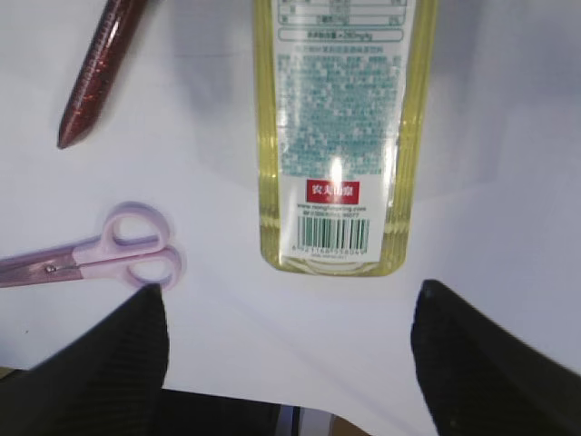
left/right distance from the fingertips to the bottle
16 mm to the right to line up with the bottle.

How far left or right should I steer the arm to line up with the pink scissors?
That's 102 mm to the left.

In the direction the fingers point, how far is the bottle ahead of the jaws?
That'd be 40 mm.

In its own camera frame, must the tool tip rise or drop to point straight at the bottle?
Up, in the camera frame.

